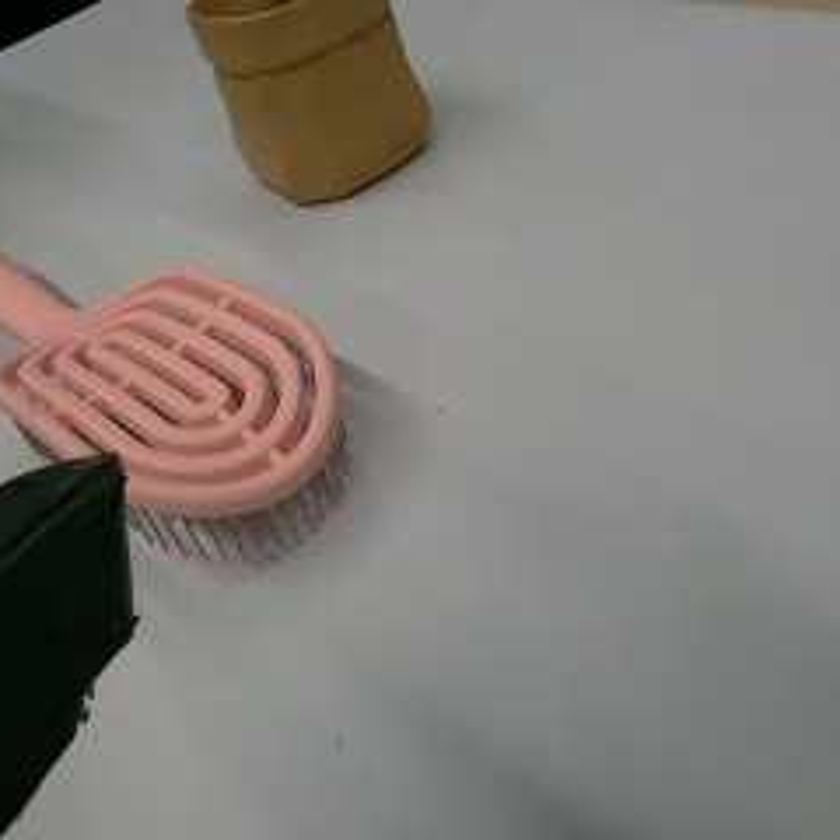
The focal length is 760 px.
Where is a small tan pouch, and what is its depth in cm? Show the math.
Location: (316, 85)
Edges: (228, 115), (401, 47)
Size in the image = sqrt((401 - 228)^2 + (115 - 47)^2) = 186 px
Actual size ≈ 7.3 cm
Depth = focal length * actual size / size in the image = 760 * 7.3 / 186 = 29.8 cm
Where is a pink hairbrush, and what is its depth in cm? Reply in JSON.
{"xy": [180, 376], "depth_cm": 20.7}
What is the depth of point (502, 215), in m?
0.288
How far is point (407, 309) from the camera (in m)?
0.261
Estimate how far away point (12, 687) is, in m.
0.066
